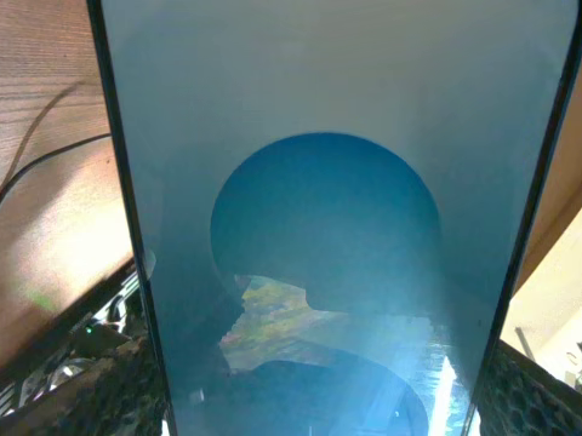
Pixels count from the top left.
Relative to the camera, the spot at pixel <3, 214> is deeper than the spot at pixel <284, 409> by 10 inches.
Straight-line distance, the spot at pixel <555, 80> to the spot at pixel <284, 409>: 4 inches.
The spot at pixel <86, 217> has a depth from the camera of 19 inches.
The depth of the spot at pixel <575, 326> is 108 inches.
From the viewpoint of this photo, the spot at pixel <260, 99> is 3 inches away.
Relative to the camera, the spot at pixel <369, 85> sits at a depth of 3 inches.
